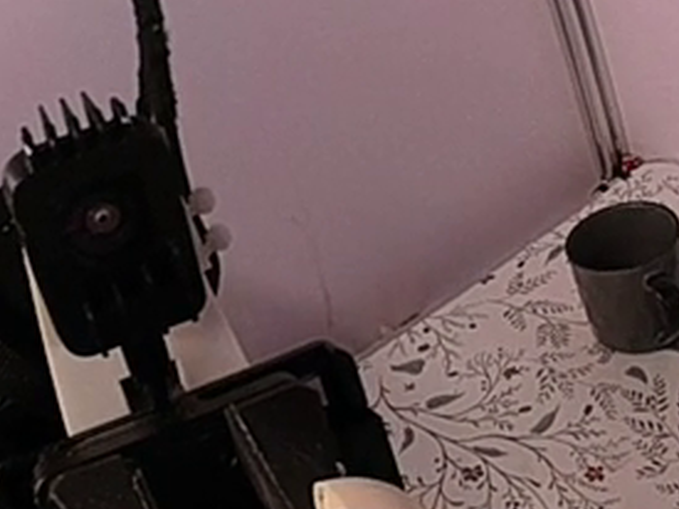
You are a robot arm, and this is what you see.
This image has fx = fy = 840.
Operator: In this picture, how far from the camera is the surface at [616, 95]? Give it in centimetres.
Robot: ~85.6 centimetres
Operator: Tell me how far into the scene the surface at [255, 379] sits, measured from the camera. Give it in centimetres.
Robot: ~21.6 centimetres
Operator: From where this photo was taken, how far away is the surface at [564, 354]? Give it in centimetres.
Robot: ~65.9 centimetres
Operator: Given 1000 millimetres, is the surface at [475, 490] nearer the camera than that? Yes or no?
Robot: yes
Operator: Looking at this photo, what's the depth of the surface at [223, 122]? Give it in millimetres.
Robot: ~710 millimetres
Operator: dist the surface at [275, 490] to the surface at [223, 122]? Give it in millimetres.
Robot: ~569 millimetres
